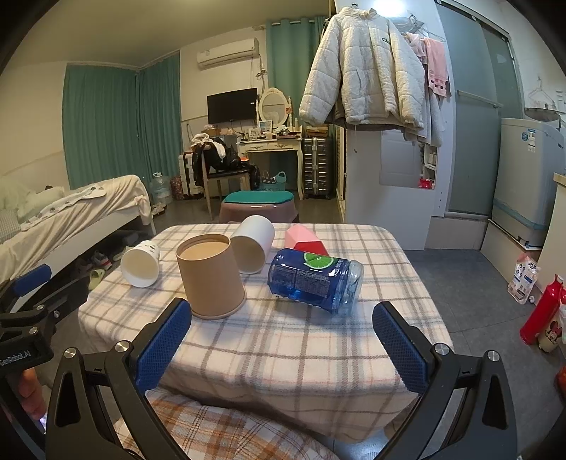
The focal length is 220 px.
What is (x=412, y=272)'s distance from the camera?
0.319 metres

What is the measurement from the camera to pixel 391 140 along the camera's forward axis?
134.0 centimetres

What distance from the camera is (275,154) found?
254.7cm

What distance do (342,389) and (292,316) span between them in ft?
0.380

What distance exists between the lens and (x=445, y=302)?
0.865 meters

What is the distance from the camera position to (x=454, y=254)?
1.239m

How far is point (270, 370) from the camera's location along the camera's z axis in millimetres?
191

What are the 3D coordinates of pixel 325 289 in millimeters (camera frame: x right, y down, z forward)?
(46, 57, 233)

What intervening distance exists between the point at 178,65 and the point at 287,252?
12.526ft

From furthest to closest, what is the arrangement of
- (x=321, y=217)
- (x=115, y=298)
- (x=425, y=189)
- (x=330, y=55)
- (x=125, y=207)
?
1. (x=321, y=217)
2. (x=125, y=207)
3. (x=425, y=189)
4. (x=330, y=55)
5. (x=115, y=298)

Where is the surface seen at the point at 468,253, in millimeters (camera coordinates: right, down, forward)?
(1431, 126, 1230)

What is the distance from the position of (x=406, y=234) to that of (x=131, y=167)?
391.8cm

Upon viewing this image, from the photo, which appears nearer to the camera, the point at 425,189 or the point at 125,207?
the point at 425,189

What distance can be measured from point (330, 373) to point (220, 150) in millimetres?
1964

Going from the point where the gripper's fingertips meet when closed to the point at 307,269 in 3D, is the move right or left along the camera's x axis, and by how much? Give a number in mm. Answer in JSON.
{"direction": "right", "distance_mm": 26}

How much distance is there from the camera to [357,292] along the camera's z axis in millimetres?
258

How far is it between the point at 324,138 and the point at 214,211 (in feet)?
4.689

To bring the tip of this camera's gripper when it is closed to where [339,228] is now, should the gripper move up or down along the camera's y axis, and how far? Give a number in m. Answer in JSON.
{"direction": "up", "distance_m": 0.059}

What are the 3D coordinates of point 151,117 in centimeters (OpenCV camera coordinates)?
(-223.4, -204.0, 280.3)

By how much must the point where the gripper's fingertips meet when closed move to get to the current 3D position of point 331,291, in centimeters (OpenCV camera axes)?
(5.2, 2.2, 9.9)

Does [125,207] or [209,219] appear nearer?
[125,207]

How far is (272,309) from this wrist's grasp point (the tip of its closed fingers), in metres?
0.160

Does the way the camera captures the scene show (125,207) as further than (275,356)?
Yes

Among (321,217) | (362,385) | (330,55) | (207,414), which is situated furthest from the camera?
(321,217)

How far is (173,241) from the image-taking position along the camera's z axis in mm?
478

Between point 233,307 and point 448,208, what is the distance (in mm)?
1560

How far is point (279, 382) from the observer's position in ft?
0.588
